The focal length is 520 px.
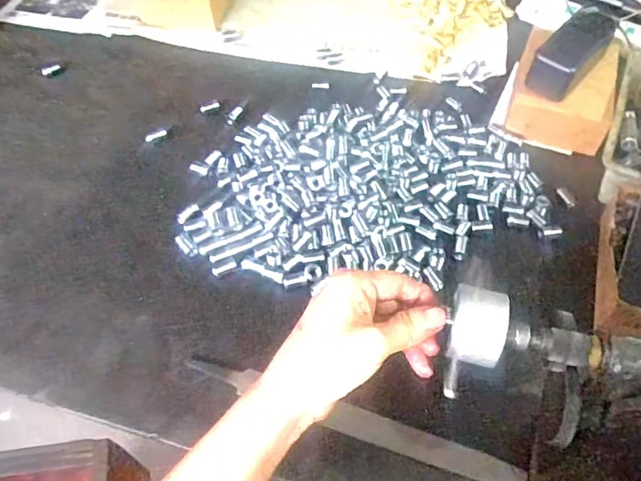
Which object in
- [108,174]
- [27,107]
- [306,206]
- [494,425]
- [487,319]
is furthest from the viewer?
[27,107]

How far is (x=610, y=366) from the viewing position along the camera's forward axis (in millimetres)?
310

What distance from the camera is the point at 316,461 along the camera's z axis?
1.470 ft

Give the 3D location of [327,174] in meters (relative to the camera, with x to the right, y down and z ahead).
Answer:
(0.009, -0.074, 0.588)

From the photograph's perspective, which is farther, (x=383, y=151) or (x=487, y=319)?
(x=383, y=151)

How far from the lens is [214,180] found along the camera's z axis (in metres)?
0.62

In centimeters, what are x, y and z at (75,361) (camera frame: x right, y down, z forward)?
(-22.9, 11.3, 50.7)

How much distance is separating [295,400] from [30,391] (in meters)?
0.31

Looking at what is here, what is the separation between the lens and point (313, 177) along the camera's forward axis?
0.59m

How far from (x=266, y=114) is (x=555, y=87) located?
36.7cm

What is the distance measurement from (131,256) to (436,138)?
38.8cm

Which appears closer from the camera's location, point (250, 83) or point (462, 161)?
point (462, 161)

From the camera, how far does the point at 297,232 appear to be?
1.857 feet

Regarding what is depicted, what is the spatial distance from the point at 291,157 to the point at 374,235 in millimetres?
143

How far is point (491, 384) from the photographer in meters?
0.47

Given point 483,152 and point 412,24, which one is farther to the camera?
point 412,24

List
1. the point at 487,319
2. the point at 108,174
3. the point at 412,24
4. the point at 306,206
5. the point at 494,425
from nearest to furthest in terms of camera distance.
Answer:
1. the point at 487,319
2. the point at 494,425
3. the point at 306,206
4. the point at 108,174
5. the point at 412,24

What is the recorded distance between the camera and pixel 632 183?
21.77 inches

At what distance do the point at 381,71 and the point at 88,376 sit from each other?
544mm

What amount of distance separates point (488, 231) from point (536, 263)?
0.07 meters

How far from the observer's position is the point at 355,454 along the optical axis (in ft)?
1.48

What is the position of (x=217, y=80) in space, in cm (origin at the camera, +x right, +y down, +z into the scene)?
(-14.5, -22.6, 74.2)

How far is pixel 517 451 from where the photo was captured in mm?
443
